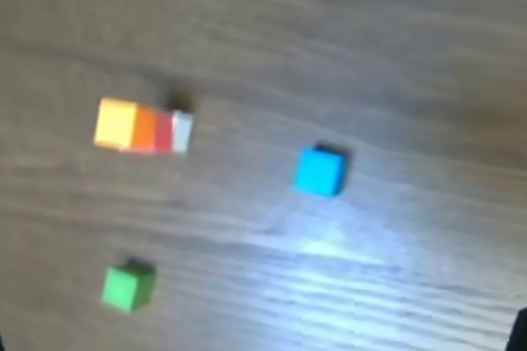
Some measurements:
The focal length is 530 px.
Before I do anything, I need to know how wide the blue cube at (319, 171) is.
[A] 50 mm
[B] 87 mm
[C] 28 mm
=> C
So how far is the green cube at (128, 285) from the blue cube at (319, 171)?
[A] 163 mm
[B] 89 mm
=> A
